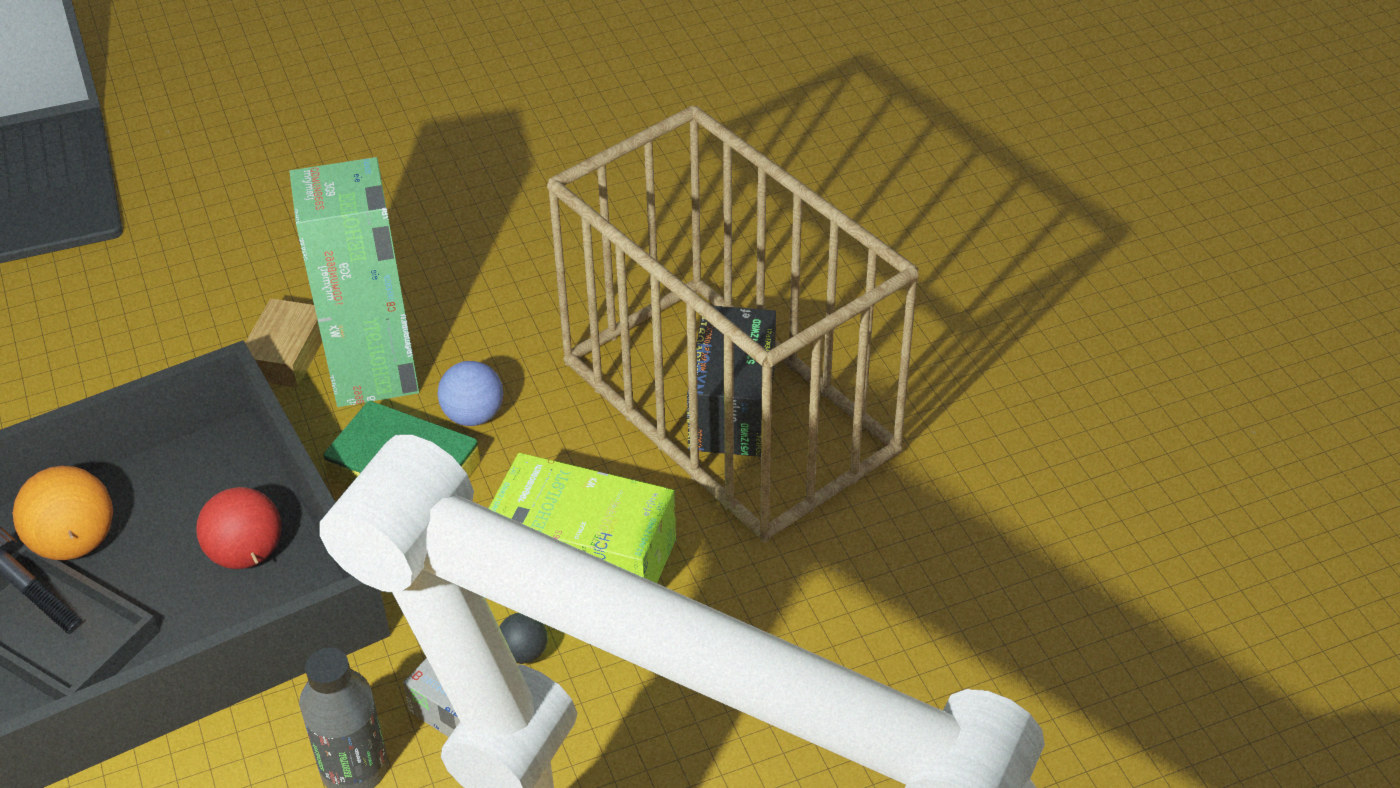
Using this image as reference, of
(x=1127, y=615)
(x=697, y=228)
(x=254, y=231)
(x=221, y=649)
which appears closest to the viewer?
(x=221, y=649)

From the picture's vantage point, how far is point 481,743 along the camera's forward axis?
45.47 inches

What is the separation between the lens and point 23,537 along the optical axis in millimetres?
1462

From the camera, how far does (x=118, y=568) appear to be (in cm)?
150.2

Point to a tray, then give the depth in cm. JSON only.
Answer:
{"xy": [58, 650], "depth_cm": 144.2}

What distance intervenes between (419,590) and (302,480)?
0.45 meters

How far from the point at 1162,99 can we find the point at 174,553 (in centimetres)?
109.8

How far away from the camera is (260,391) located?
5.053ft

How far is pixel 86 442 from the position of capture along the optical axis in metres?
1.55

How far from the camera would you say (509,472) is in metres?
1.49

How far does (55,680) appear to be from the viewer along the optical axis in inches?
55.10

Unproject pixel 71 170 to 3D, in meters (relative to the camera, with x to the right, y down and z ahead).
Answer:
(-0.632, -0.225, 1.848)

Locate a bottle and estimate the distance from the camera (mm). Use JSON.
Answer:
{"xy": [342, 722], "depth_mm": 1290}

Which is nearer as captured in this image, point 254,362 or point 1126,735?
point 1126,735

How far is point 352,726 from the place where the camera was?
1.30m

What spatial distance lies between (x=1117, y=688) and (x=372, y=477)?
64.5 centimetres

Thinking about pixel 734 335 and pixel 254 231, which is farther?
pixel 254 231

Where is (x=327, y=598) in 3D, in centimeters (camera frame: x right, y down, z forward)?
(-28.1, 15.4, 138.7)

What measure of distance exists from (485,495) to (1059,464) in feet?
1.61
